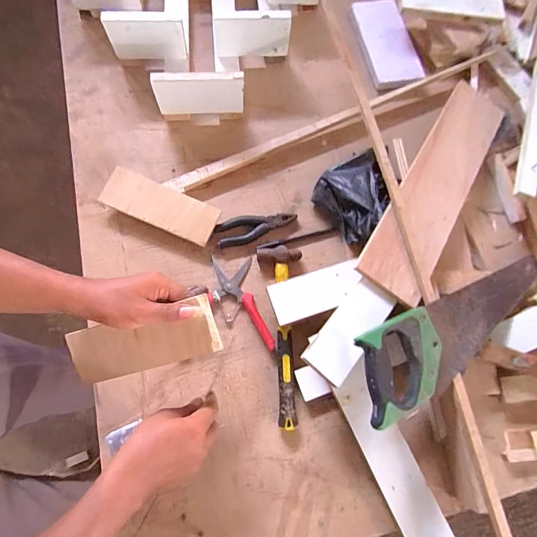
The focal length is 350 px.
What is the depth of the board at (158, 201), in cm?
59.4
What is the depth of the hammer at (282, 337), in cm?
55.6
